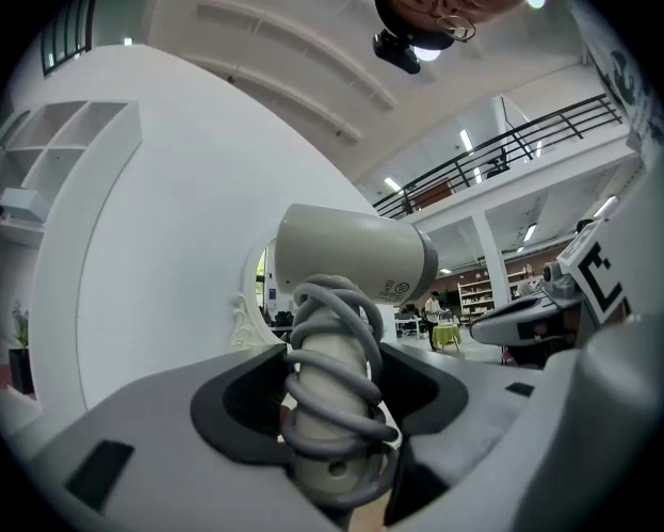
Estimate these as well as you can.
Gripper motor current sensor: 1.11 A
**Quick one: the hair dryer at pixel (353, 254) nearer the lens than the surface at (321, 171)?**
yes

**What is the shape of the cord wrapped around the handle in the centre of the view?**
The cord has a coiled, spiral shape.

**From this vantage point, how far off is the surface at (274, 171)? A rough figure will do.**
3 feet

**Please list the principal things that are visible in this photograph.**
The photograph shows a hair dryer with a coiled cord, white shelving, a potted plant, a balcony railing, ceiling lights and a person in the background.

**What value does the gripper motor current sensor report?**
1.11 A

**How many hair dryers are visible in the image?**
There is one hair dryer visible.

